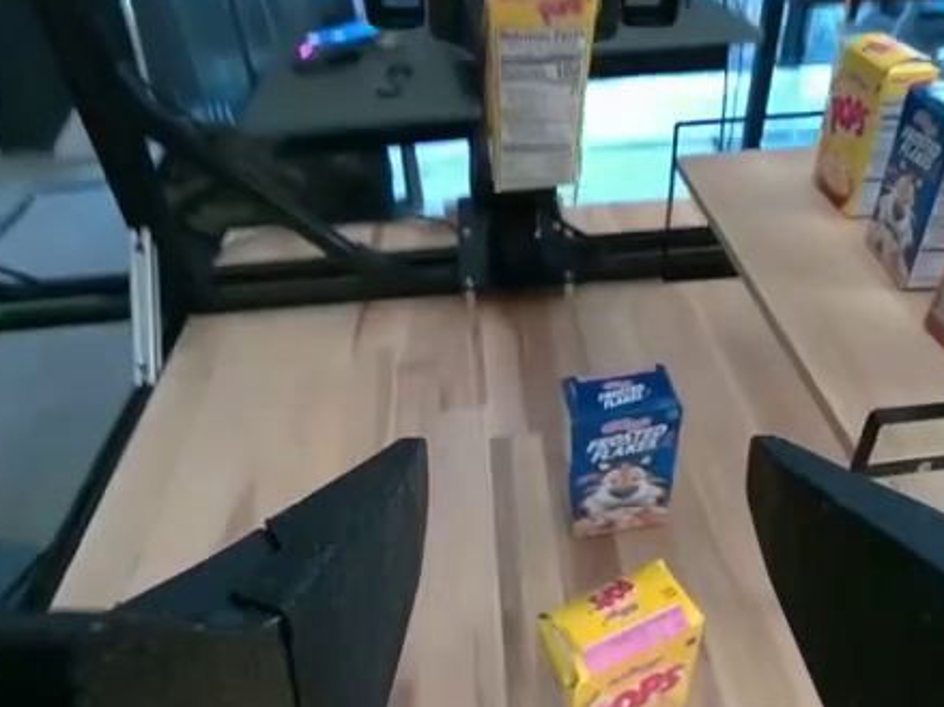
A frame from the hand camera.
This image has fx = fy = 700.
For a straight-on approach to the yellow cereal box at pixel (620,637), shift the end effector 0.03m to the right and 0.18m down.
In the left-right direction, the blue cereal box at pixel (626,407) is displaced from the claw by 0.05m to the right.
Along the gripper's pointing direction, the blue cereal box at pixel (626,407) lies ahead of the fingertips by 0.31m.
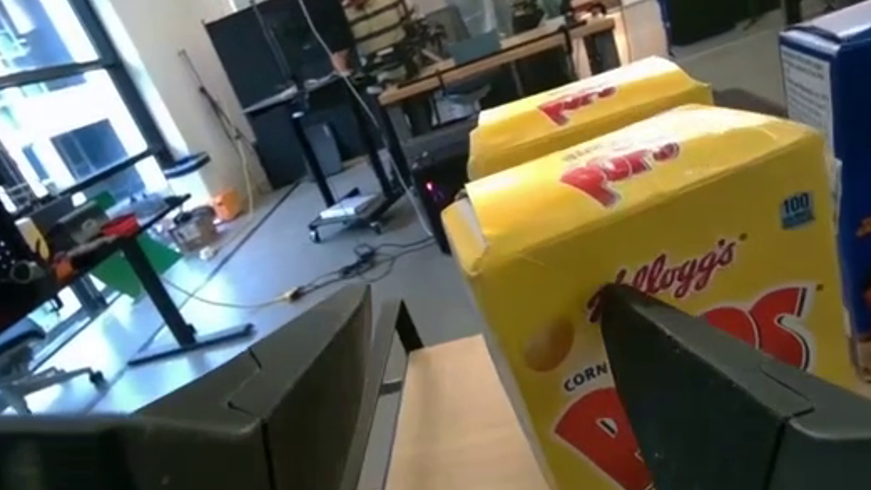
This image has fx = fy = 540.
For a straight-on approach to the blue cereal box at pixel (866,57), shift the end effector 0.11m to the right and 0.05m up.
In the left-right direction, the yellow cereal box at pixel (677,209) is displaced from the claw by 0.03m to the right.
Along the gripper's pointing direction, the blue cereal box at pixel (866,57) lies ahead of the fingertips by 0.06m.
